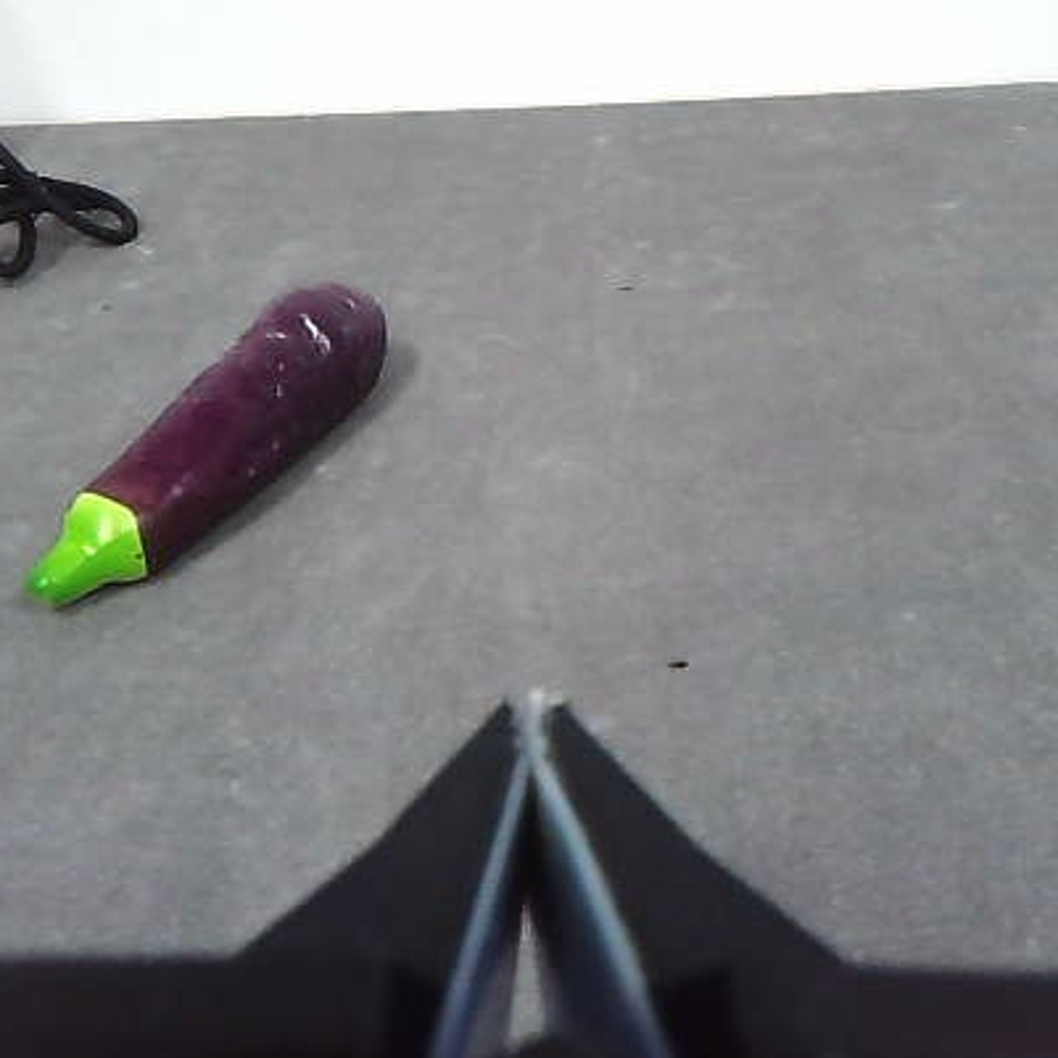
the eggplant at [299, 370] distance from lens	0.387 meters
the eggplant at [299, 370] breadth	0.037 meters
